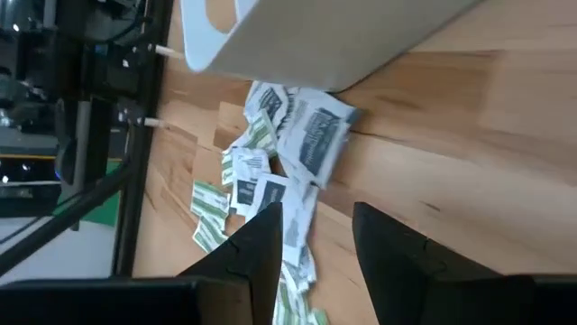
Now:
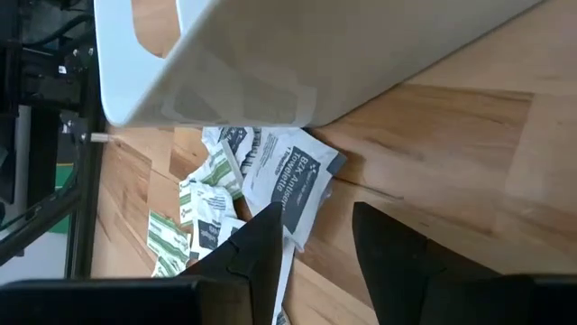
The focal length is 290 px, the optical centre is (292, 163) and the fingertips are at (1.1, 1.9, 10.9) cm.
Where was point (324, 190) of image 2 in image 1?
[342, 139]
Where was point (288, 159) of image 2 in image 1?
[316, 118]
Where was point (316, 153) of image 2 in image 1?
[338, 111]
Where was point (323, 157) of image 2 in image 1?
[343, 113]
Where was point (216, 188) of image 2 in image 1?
[255, 150]
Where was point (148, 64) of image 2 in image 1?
[216, 38]
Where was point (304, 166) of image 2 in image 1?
[328, 122]
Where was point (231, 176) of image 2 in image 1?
[267, 138]
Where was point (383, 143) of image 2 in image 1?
[390, 100]
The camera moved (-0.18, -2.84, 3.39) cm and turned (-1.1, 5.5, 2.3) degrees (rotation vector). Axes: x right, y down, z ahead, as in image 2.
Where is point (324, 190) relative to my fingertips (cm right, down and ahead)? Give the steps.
Same point in image 1: (342, 139)
Lens distortion: small
Corrected for the turn = (342, 139) rotated by (1.1, -5.5, -2.3) degrees = (313, 132)
Shift in y = 132 − 190 = -58 px
Pixels from centre = 132 − 163 = -31 px
Depth = (focal length × move down − pixels from centre × move ahead) ÷ shift = (290 × (-2.84) − (-31) × 3.39) ÷ (-58) = (-823.6 − (-105.09)) ÷ (-58) = -718.51 ÷ (-58) = 12.4 cm
Right of the camera = (x − centre x) × depth ÷ focal length = (324 − 292) × 12.4 ÷ 290 = 1.4 cm
Down from the camera = (y − centre y) × depth ÷ focal length = (190 − 163) × 12.4 ÷ 290 = 1.2 cm
From the fingertips = (right, down, depth) − fingertips = (1.4, 1.2, 12.4) − (1.1, 1.9, 10.9) = (0.3, -0.7, 1.5) cm
Is that point where the fingertips would close? no
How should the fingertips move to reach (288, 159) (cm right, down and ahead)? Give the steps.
Same point in image 1: (316, 118)
Lens distortion: small
Corrected for the turn = (316, 118) rotated by (1.1, -5.5, -2.3) degrees = (286, 112)
Shift in y = 112 − 159 = -47 px
Pixels from centre = 112 − 163 = -51 px
Depth = (focal length × move down − pixels from centre × move ahead) ÷ shift = (290 × (-2.84) − (-51) × 3.39) ÷ (-47) = (-823.6 − (-172.89)) ÷ (-47) = -650.71 ÷ (-47) = 13.8 cm
Right of the camera = (x − centre x) × depth ÷ focal length = (288 − 292) × 13.8 ÷ 290 = -0.2 cm
Down from the camera = (y − centre y) × depth ÷ focal length = (159 − 163) × 13.8 ÷ 290 = -0.2 cm
From the fingertips = (right, down, depth) − fingertips = (-0.2, -0.2, 13.8) − (1.1, 1.9, 10.9) = (-1.3, -2.1, 2.9) cm
Is that point where the fingertips would close? no
